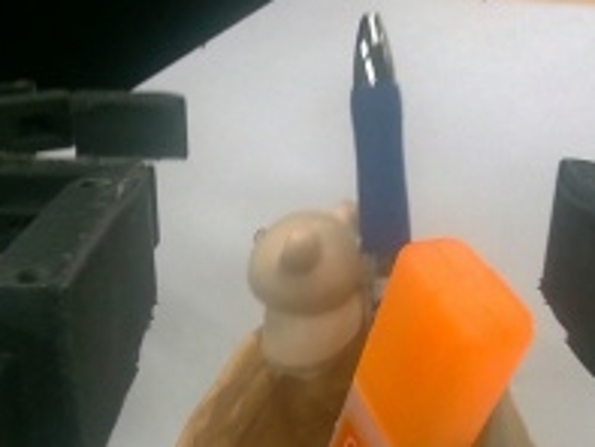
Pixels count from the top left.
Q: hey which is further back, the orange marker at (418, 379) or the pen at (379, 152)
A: pen
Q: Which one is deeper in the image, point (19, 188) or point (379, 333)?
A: point (19, 188)
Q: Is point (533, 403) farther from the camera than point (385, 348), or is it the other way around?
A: point (533, 403)
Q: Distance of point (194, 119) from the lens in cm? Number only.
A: 44.9
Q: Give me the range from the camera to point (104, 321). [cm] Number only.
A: 8.2
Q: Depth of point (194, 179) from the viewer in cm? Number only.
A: 38.7
